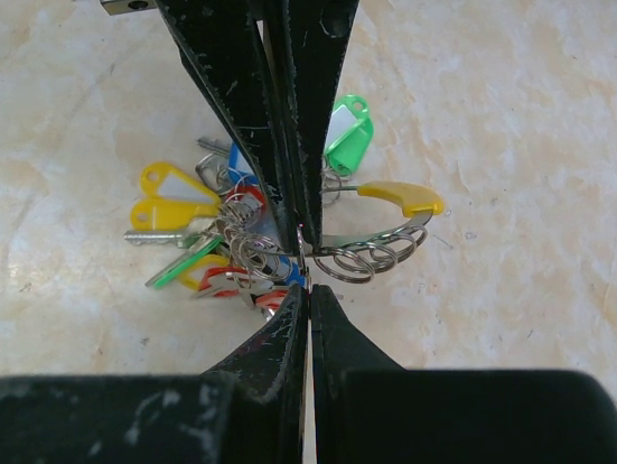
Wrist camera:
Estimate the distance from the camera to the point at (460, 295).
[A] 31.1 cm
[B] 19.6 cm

[A]

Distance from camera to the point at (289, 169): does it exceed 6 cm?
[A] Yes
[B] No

[A]

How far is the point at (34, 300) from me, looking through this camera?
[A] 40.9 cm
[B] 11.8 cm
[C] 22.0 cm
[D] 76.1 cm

[C]

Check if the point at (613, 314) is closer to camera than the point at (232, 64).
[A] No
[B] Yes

[A]

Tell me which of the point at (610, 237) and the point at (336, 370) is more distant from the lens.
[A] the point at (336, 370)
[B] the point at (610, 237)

[B]

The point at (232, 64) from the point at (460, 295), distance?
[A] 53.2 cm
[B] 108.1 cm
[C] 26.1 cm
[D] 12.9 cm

[C]

